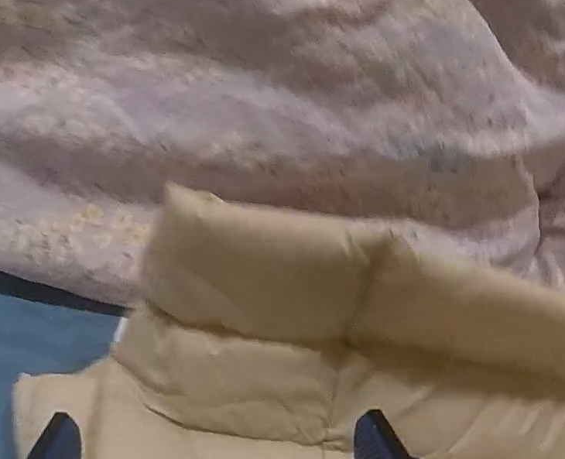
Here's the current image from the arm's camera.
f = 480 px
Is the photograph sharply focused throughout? No, the image is rather soft and blurry in places.
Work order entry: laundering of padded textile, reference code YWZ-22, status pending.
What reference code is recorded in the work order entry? YWZ-22
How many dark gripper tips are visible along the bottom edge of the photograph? Two gripper tips
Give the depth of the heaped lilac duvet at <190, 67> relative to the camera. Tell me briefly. Roughly 262 millimeters from the viewpoint.
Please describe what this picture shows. A creased, pale yellow padded fabric item lies in front of a rumpled, floral-patterned cover in a muted pinkish-lilac tone, with a blue surface visible at the left and dark gripper tips at the bottom edge.
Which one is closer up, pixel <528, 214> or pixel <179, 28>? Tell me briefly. pixel <179, 28>
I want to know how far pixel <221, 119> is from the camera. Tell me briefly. The depth is 269 millimeters.
